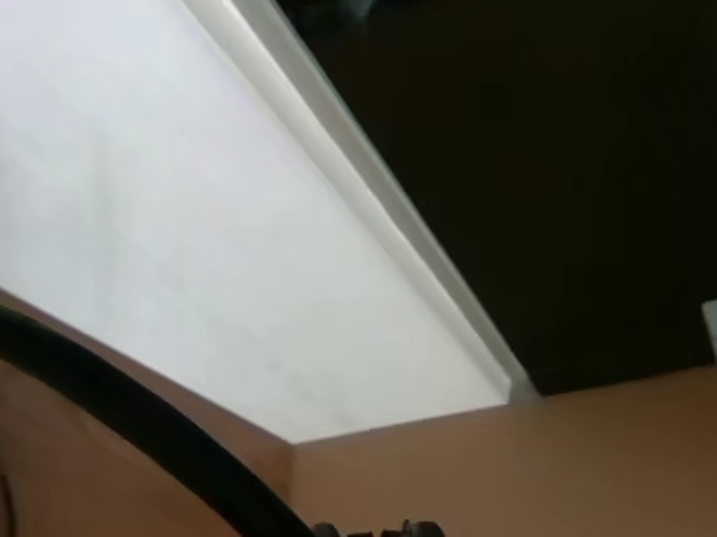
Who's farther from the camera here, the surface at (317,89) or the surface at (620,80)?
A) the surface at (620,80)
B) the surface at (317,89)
A

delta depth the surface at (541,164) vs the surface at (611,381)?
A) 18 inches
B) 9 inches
B

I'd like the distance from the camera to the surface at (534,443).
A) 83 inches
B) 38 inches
B

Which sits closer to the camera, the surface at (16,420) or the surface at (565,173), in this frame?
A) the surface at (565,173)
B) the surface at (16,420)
B

